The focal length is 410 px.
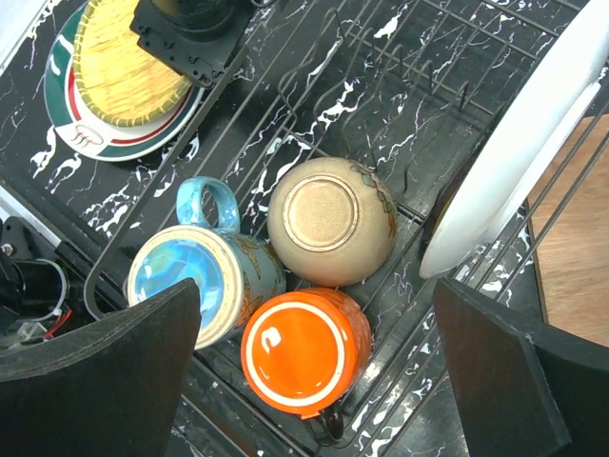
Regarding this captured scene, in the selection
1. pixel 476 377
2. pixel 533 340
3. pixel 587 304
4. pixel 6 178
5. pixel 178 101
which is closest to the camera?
pixel 533 340

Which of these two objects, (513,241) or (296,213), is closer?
(296,213)

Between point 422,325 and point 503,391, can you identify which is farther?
point 422,325

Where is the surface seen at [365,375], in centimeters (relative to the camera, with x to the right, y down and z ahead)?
(5.6, 13.4, 37.3)

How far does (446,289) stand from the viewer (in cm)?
13.3

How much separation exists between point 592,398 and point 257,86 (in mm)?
420

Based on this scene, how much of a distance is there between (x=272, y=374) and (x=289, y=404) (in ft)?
0.074

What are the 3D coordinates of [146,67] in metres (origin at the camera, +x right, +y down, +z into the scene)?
(-0.169, -0.173, 0.449)

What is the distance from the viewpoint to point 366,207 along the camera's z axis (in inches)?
12.28

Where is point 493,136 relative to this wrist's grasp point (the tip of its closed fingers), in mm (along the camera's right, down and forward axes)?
(80, -62, 32)

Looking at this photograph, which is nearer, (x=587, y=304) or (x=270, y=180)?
(x=587, y=304)

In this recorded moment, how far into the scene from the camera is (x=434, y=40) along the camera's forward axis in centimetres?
39.4

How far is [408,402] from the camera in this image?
1.188 feet

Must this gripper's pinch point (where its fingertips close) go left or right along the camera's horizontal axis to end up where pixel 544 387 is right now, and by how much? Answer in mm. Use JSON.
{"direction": "right", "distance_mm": 40}

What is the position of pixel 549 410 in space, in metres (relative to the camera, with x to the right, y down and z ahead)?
(0.045, 0.033, 0.072)

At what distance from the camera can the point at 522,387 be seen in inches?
3.24

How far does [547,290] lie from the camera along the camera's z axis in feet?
1.091

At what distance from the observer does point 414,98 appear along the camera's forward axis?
1.285 ft

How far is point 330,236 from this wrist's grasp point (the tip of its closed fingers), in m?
0.162

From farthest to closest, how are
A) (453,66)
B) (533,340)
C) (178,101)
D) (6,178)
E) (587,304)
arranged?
(6,178) → (178,101) → (453,66) → (587,304) → (533,340)

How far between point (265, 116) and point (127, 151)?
5.86 inches

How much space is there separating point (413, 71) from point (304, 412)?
1.043 ft

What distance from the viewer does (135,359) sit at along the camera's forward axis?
99 mm

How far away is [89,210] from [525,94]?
0.446m

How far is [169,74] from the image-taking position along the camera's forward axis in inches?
17.13

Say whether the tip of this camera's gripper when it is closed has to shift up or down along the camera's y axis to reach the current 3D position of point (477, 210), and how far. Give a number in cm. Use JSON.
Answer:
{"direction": "up", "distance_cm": 2.9}

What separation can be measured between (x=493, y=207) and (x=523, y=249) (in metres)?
0.179
